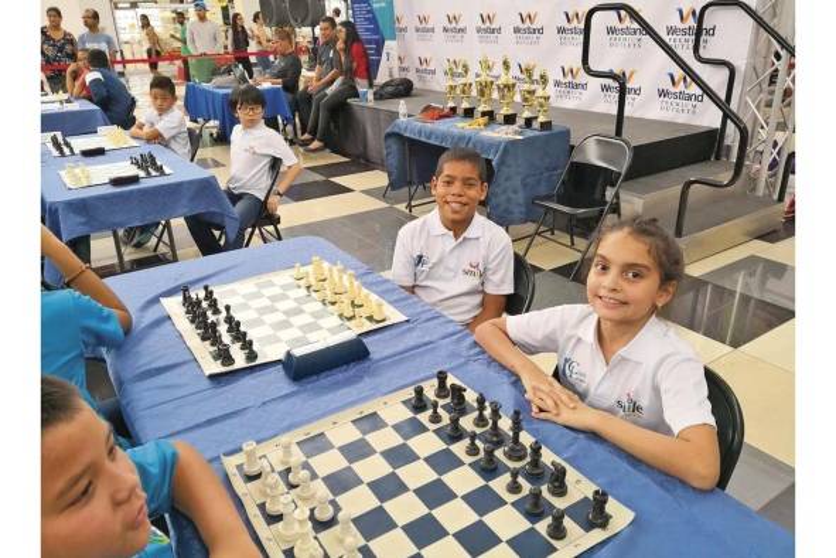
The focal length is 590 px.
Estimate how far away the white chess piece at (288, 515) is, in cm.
102.5
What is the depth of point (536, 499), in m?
1.039
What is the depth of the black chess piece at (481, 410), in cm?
128.8
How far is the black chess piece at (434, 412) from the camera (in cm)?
129.7
